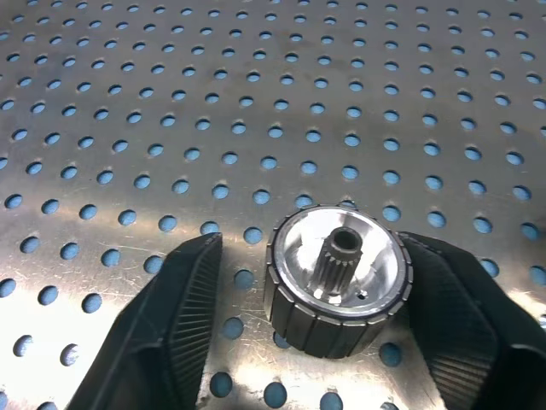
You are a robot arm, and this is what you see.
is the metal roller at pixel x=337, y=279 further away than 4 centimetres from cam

Yes

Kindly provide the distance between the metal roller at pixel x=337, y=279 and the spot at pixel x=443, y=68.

Approx. 13.7 centimetres

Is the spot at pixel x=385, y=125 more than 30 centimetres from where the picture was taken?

No

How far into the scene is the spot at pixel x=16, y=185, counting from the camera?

Approx. 13.1 centimetres

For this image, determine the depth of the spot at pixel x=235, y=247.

Approx. 11.6 centimetres

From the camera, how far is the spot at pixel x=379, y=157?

Approx. 13.5 centimetres

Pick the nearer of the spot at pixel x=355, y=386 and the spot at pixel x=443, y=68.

The spot at pixel x=355, y=386

